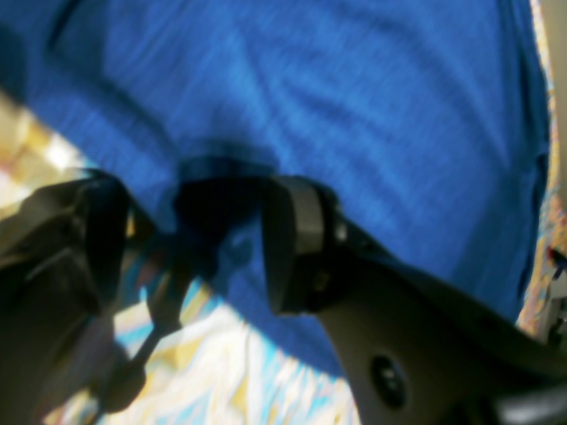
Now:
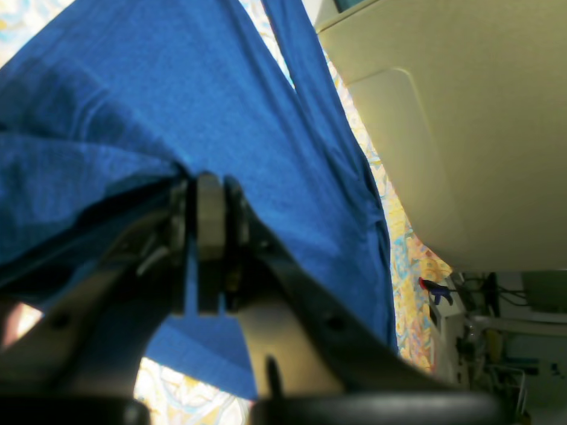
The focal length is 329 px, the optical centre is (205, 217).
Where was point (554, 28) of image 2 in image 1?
out of view
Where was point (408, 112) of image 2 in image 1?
out of view
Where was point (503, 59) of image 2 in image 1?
out of view
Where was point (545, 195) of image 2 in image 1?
out of view
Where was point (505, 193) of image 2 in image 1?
out of view
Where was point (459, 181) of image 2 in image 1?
out of view
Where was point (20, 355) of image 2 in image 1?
on the gripper
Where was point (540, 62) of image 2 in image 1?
out of view
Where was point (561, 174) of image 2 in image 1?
out of view
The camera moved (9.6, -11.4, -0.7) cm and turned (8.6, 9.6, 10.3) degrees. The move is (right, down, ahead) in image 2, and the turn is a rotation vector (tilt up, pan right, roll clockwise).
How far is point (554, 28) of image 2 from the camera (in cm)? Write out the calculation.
Match in image 1: out of view, so can't triangulate
Estimated depth ~ 40.1 cm
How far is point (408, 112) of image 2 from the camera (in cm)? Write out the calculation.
Match in image 1: out of view, so can't triangulate
Estimated depth ~ 56.5 cm
